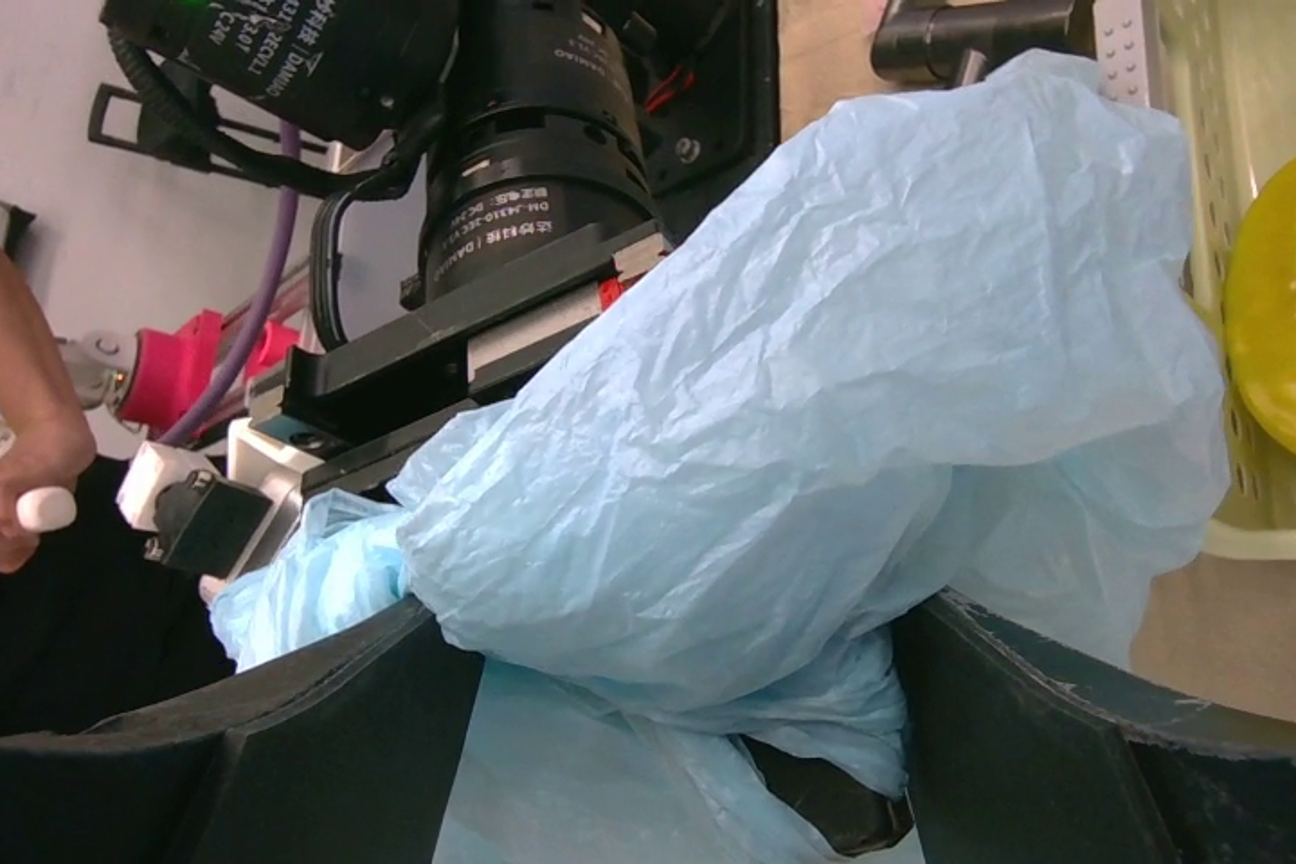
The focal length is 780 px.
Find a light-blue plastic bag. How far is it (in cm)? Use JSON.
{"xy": [882, 409], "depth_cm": 9.1}
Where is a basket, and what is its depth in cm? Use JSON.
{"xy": [1280, 72], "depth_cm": 23.9}
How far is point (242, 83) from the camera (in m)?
0.159
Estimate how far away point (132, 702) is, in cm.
80.1
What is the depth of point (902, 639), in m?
0.120
